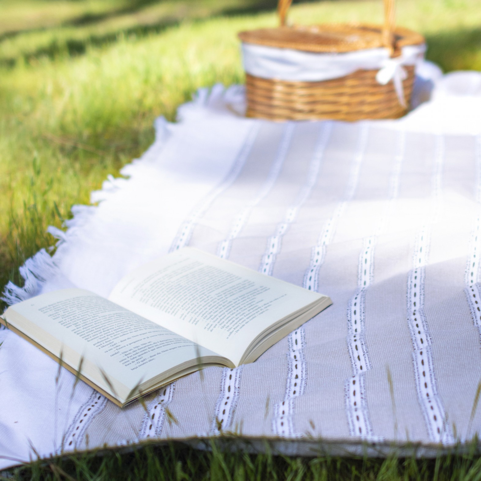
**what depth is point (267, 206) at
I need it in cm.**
About 120.9 cm.

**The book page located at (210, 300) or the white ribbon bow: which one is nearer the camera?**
The book page.

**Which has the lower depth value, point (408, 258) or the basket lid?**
Point (408, 258).

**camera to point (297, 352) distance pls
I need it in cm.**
About 93.2 cm.

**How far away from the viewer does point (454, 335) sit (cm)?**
About 89.7 cm.

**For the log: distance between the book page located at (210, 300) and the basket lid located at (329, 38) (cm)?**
About 68.6 cm.

